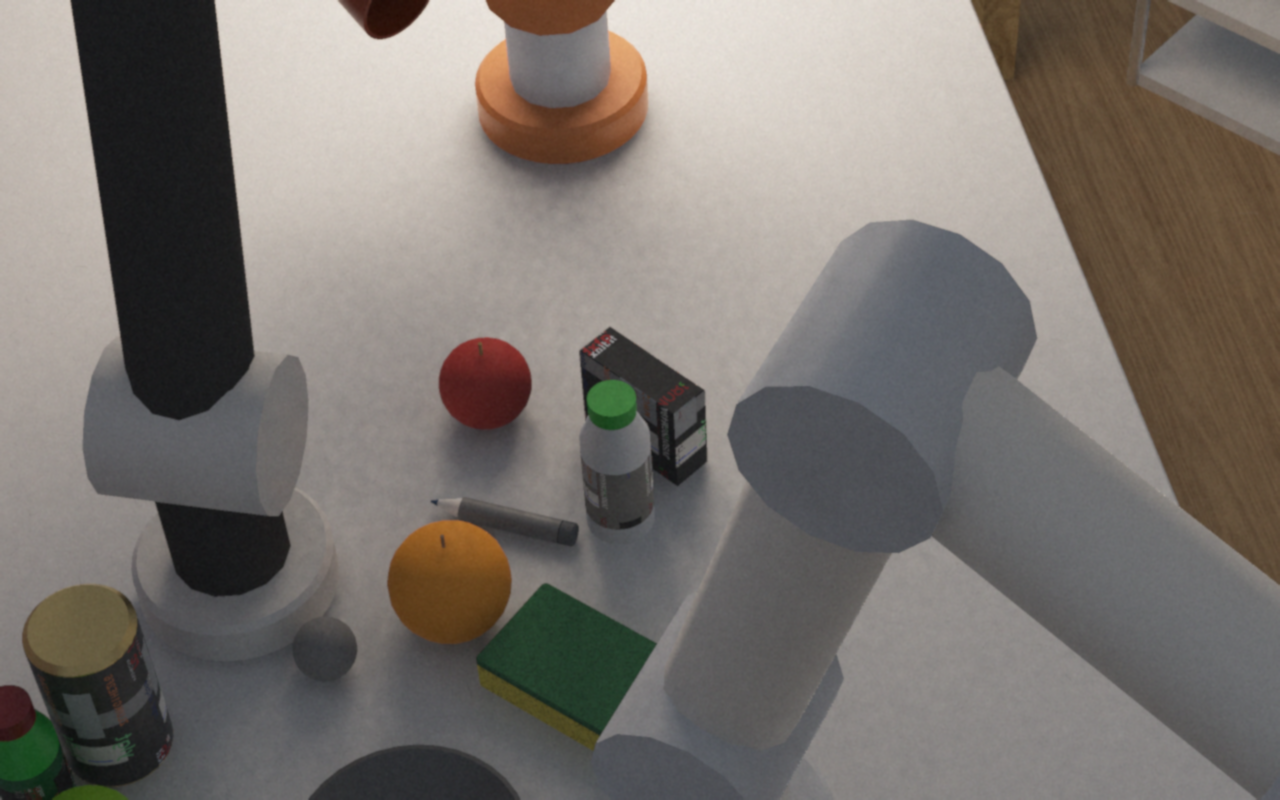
Distance of the bottle located at column 616, row 465 from the lens?
(a) 0.81 m (b) 0.43 m (c) 1.54 m (d) 0.23 m
Answer: (c) 1.54 m
Of the sponge located at column 564, row 663 and the spot at column 1006, row 327, which lies nearer to the camera?
(a) the sponge located at column 564, row 663 (b) the spot at column 1006, row 327
Answer: (b) the spot at column 1006, row 327
closer one? the spot at column 310, row 519 / the spot at column 951, row 158
(a) the spot at column 310, row 519 (b) the spot at column 951, row 158
Answer: (a) the spot at column 310, row 519
